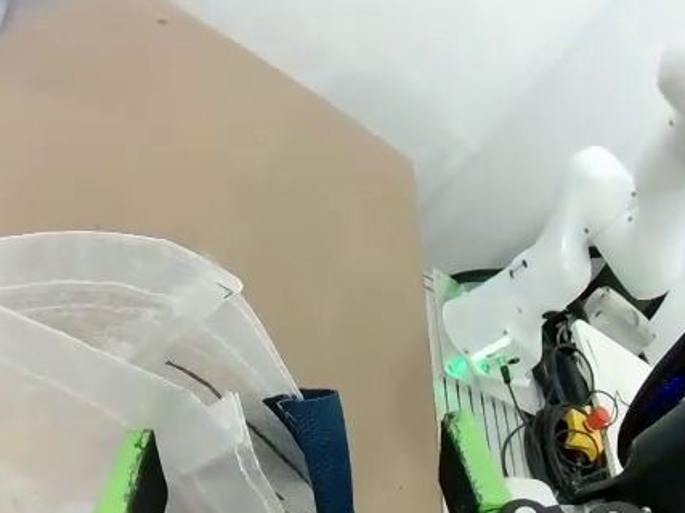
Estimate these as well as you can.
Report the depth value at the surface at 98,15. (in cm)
64.8 centimeters
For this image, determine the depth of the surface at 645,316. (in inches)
96.6 inches
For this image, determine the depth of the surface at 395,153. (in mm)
912 millimeters
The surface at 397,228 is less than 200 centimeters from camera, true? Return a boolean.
True
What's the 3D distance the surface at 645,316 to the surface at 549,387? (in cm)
168.3 centimeters
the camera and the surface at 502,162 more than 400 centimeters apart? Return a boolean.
False
